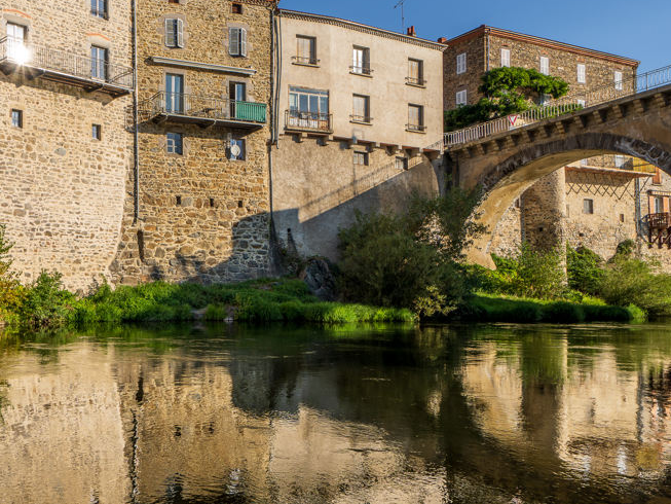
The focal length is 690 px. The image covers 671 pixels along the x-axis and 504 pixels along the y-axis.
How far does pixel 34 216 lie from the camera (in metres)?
27.1

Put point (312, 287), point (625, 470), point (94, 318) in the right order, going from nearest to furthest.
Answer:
point (625, 470), point (94, 318), point (312, 287)

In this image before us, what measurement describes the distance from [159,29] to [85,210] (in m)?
9.30

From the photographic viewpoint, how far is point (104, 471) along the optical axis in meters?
6.23

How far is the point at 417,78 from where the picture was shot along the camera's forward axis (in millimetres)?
39242

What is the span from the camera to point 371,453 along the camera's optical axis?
280 inches

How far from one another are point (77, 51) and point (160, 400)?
76.2 ft

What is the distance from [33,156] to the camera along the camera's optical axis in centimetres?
2721

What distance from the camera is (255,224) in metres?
33.4

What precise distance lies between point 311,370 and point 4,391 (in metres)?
5.54

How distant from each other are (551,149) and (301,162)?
12103 millimetres

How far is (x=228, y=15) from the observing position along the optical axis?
33.2 metres

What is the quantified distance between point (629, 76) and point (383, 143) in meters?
27.5

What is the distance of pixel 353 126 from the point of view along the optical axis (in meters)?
36.6

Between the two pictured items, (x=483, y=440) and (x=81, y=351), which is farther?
(x=81, y=351)

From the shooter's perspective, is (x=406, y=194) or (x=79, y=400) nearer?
(x=79, y=400)

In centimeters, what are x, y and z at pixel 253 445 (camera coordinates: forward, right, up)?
(733, -88, -205)

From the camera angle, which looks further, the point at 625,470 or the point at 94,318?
the point at 94,318

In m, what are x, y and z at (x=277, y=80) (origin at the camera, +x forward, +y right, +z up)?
(34.33, -2.92, 8.59)

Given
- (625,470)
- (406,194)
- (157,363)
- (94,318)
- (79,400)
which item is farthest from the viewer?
(406,194)

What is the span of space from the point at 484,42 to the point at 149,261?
1131 inches

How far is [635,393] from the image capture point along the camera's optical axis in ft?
36.8

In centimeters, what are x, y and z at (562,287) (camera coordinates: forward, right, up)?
(3868, 1232, -191)
